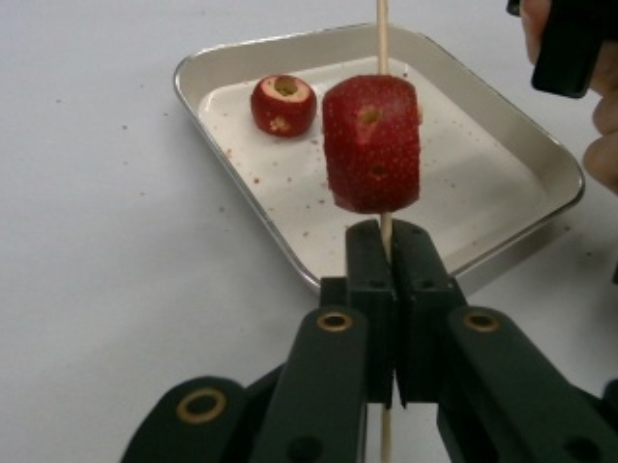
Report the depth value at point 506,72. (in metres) 0.270
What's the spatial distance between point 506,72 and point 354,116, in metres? 0.244
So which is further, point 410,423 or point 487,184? point 487,184
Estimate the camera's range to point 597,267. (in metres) 0.175
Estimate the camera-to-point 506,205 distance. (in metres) 0.187
